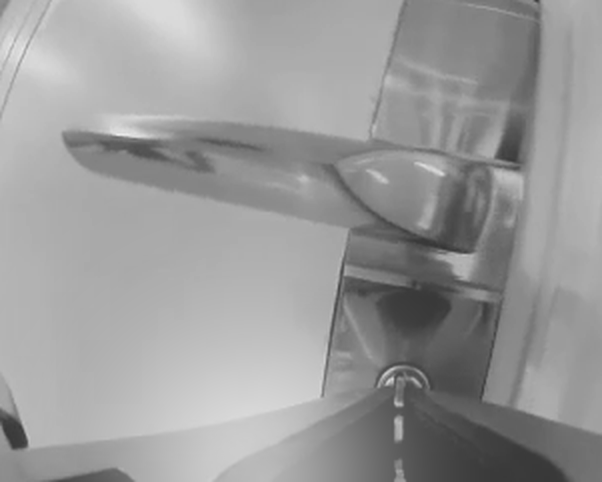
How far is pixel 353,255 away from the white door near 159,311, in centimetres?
Around 11.4 cm
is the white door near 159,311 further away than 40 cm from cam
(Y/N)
N
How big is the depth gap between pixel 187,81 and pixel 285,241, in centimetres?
Around 2.8 cm
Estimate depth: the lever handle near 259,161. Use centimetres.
Around 7.0 cm
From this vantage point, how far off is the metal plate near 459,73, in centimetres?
Around 10.6 cm
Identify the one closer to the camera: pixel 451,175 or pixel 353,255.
Pixel 451,175
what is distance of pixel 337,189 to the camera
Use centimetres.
Around 6.1 cm
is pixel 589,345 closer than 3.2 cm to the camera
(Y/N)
N
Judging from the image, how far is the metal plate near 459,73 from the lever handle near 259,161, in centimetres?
Around 9.8 cm
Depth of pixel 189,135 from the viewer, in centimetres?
Around 7.7 cm
